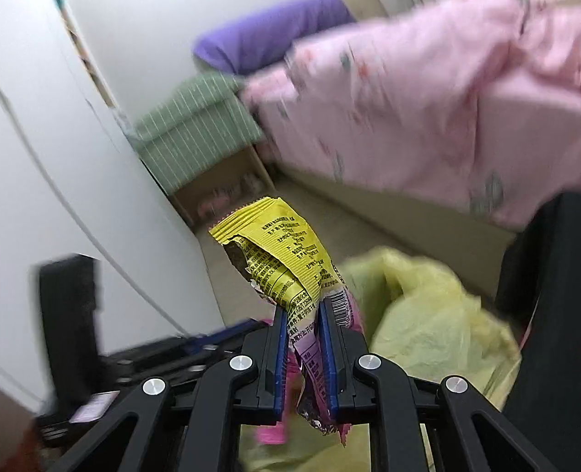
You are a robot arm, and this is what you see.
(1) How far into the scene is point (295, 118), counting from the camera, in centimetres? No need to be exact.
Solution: 103
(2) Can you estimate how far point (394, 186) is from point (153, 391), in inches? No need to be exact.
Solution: 30
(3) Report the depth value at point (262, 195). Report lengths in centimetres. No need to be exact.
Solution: 174
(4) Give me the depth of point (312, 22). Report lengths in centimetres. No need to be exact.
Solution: 153
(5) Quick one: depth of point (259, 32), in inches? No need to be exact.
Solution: 58
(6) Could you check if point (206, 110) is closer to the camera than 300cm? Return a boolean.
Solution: True
